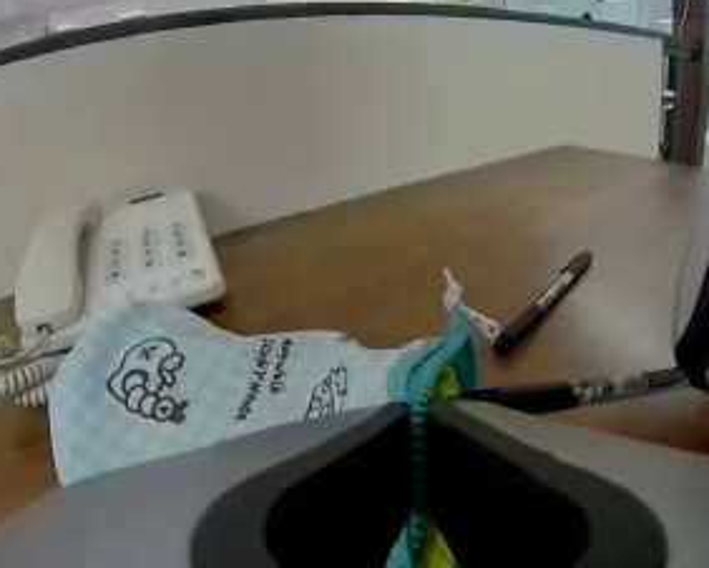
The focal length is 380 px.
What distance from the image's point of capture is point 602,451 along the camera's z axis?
7.0 cm

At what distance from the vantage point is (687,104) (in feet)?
3.536

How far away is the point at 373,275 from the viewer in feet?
1.110

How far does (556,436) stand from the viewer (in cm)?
8.2

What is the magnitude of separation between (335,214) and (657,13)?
4.165 m

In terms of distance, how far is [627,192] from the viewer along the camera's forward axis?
1.363 feet

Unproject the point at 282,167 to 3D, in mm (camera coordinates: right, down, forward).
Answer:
(-96, -149, 479)

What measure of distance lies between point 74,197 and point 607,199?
2.110ft

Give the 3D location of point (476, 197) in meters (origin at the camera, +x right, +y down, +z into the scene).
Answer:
(0.161, -0.114, 0.476)

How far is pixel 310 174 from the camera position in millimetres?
498

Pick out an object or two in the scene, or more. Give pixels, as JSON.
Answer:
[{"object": "pencil pouch", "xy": [192, 383]}]

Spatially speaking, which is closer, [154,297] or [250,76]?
[154,297]

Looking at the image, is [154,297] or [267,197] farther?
[267,197]

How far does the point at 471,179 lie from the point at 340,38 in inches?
11.07

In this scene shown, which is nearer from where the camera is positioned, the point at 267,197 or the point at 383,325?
the point at 383,325

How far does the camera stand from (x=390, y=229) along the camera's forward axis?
0.419 metres

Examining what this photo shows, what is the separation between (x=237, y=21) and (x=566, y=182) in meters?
0.493

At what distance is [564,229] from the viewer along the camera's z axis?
35.3cm
